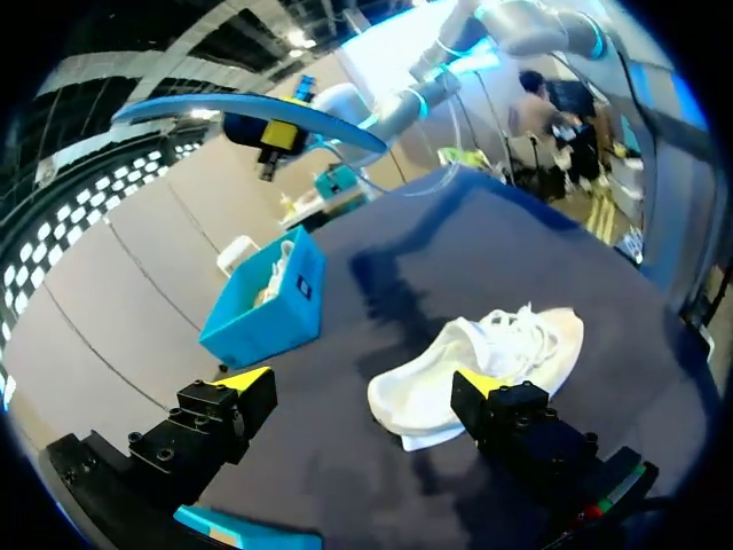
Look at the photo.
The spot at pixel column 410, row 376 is 8.0 centimeters above the tabletop.
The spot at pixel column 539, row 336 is 8.3 centimeters above the tabletop.
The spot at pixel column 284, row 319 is 8.4 centimeters above the tabletop.
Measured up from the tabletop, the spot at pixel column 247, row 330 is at 10.1 centimeters.
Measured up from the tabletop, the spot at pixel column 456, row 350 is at 8.7 centimeters.
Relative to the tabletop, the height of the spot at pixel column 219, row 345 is 10.1 centimeters.
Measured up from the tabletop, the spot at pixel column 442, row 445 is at 0.0 centimeters.
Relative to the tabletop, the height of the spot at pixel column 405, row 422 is 8.8 centimeters.
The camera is 32.7 centimeters above the tabletop.
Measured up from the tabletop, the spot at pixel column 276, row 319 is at 9.4 centimeters.
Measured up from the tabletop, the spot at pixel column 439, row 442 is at 0.0 centimeters.
